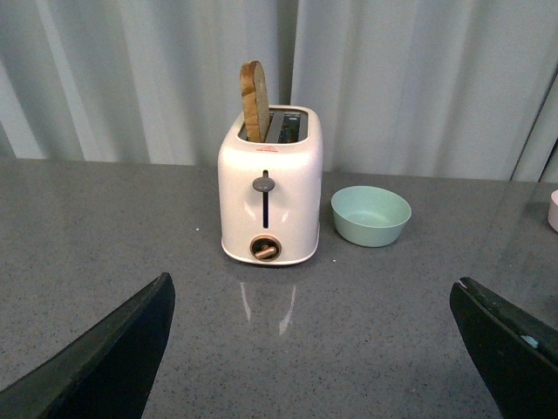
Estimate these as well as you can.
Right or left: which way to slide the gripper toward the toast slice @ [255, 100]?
left
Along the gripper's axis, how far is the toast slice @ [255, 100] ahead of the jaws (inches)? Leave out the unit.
14.3
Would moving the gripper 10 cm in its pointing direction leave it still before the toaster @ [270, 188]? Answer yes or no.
yes
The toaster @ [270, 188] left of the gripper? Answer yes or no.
yes
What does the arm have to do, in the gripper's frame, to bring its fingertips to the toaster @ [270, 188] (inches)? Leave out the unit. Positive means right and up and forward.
(-0.7, -3.7, 10.3)
